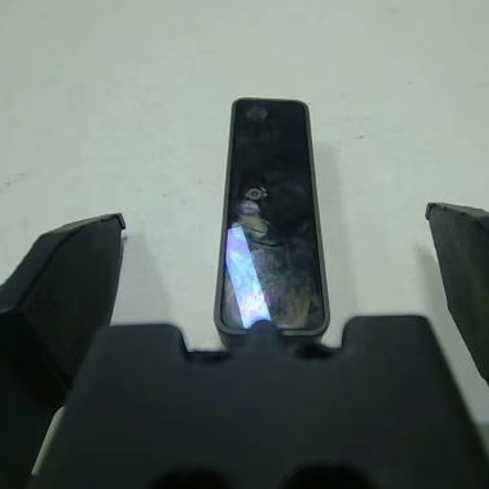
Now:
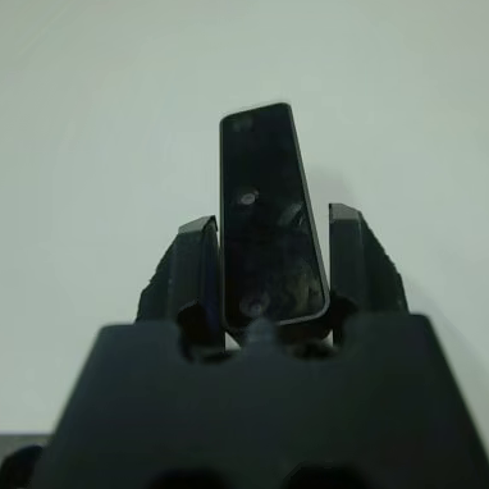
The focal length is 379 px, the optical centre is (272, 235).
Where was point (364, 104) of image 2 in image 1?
[384, 79]
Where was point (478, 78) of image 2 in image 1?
out of view
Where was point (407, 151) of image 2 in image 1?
[427, 139]
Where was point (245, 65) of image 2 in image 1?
[258, 18]
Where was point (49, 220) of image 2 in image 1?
[29, 173]
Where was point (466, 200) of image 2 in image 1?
[483, 200]
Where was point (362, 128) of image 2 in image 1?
[381, 107]
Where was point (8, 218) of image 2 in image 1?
out of view
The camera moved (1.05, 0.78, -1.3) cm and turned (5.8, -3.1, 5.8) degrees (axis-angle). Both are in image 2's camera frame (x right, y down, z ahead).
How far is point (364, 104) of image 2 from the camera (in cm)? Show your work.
Same point in image 1: (384, 79)
Lens distortion: small
With the camera's turn undone = (384, 79) rotated by (-5.8, 3.1, -5.8) degrees = (388, 109)
Disparity in x = 388 - 364 = 24 px
Pixels from centre = 388 - 272 = 116 px
Depth = (focal length * move right - pixels from centre * move ahead) / disparity = (379 * 1.05 - 116 * (-1.3)) / 24 = (397.95 - (-150.8)) / 24 = 548.75 / 24 = 22.9 cm
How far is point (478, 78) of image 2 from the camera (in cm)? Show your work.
Same point in image 1: out of view, so can't triangulate
Depth ~ 23.6 cm
